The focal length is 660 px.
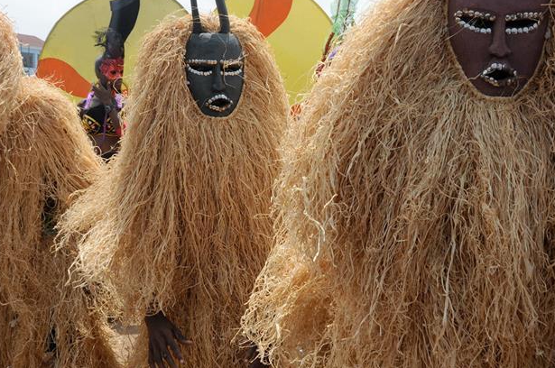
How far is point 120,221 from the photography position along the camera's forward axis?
90.9 inches

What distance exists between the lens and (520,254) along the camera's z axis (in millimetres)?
1516

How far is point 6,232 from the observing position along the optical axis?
9.15 ft

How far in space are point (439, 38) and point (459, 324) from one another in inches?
27.1

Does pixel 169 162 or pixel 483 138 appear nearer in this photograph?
pixel 483 138

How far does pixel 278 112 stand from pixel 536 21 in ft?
3.61

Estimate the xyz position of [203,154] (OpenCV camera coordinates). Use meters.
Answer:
(-0.26, -0.10, 2.31)

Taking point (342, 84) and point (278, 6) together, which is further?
point (278, 6)

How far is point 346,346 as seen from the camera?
5.57ft

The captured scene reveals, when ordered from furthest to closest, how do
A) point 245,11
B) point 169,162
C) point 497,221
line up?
1. point 245,11
2. point 169,162
3. point 497,221

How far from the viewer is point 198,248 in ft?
7.73

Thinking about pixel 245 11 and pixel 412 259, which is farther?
pixel 245 11

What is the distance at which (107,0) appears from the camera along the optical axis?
4925mm

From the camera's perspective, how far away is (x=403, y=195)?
158 centimetres

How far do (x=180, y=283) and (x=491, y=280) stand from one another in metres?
1.22

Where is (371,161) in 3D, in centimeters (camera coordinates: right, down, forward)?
(23, -5, 162)

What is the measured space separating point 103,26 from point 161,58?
287cm

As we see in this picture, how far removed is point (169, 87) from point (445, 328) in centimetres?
127

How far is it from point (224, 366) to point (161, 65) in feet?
3.67

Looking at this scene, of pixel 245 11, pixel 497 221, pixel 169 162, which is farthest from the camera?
pixel 245 11

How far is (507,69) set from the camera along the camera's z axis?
1573 millimetres

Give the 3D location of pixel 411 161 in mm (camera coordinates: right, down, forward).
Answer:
(319, -53, 1581)

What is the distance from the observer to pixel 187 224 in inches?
91.8
